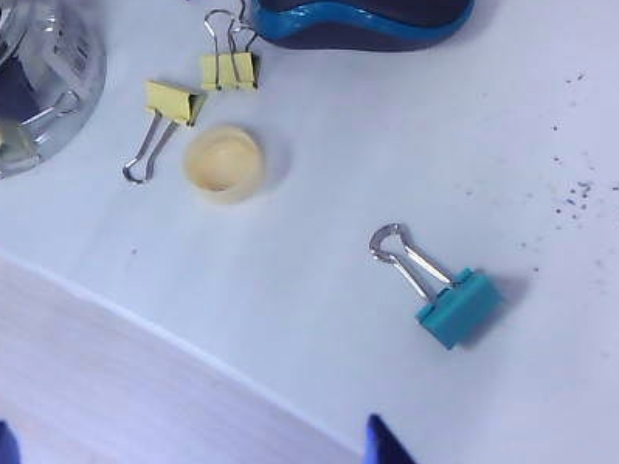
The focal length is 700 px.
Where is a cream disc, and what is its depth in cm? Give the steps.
Location: (224, 160)
Opposite edges: (192, 180), (261, 146)
Size in the image = sqrt((261 - 192)**2 + (180 - 146)**2) = 77 px
Real size ~ 3.3 cm
Distance = focal length * real size / size in the image = 700 * 3.3 / 77 = 30.0 cm
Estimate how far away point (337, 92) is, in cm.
30.5
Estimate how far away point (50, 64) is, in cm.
31.3
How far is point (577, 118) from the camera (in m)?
0.267
